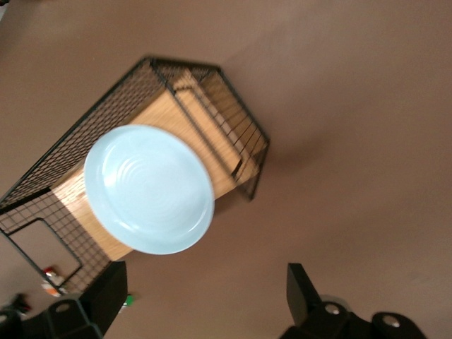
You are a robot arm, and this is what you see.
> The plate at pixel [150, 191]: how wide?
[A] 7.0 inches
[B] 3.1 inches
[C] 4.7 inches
[A]
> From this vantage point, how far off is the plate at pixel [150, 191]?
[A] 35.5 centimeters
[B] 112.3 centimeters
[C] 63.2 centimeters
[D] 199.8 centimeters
[A]
